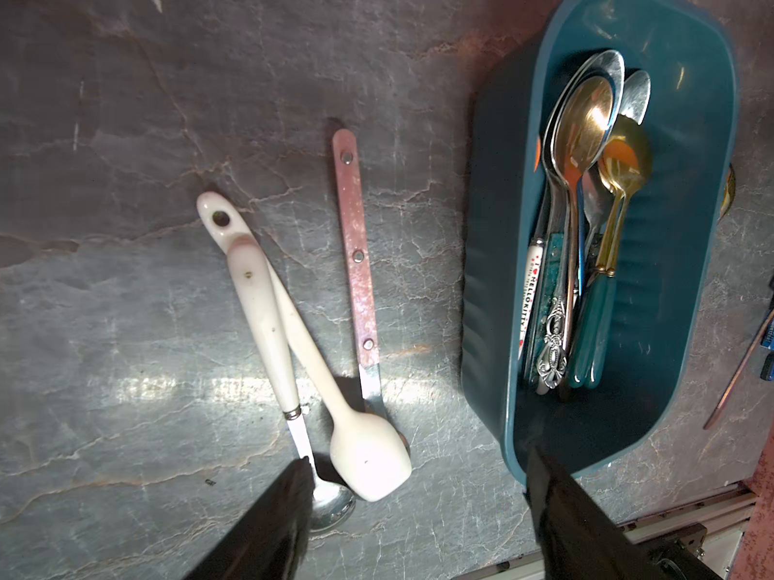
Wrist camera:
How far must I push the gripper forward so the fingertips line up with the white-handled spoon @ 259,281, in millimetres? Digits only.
70
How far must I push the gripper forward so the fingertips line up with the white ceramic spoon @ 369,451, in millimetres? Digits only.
59
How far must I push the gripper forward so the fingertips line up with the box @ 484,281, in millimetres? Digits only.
97
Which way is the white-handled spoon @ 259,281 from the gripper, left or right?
left
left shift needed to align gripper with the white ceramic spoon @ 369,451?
Yep.
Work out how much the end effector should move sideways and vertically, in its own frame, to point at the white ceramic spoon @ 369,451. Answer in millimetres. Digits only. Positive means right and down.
-29, 67
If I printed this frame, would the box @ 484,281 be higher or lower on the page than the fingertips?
Higher.
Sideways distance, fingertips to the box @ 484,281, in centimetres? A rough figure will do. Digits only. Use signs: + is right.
3
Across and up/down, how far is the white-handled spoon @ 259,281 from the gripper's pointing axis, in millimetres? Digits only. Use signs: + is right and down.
-73, -24
